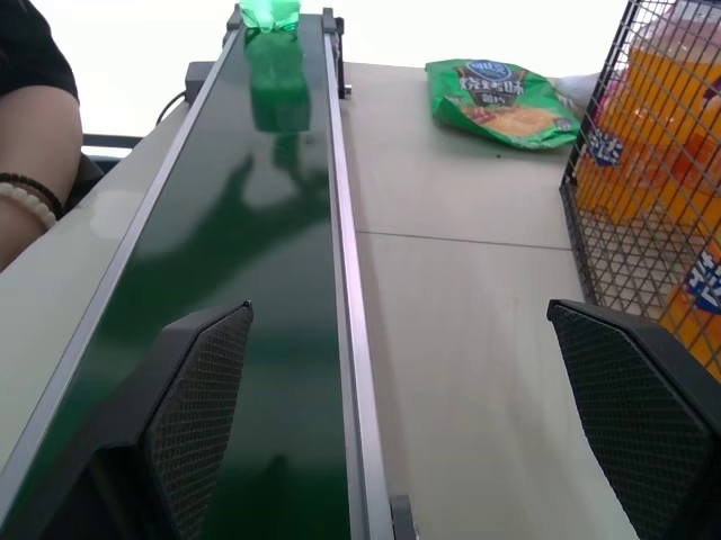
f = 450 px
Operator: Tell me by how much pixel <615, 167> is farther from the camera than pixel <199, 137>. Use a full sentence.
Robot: The distance from the camera to pixel <615, 167> exceeds that to pixel <199, 137> by 51 mm.
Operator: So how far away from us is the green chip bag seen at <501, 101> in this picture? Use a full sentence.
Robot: The green chip bag seen at <501, 101> has a depth from the camera of 453 mm.
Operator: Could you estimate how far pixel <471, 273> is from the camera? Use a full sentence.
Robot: The camera is separated from pixel <471, 273> by 288 mm.
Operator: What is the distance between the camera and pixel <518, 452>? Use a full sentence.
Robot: The distance between the camera and pixel <518, 452> comes out to 200 mm.
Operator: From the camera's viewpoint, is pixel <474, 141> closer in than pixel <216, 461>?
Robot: No
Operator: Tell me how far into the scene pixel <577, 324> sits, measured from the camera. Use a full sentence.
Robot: The camera sees pixel <577, 324> at a depth of 91 mm.
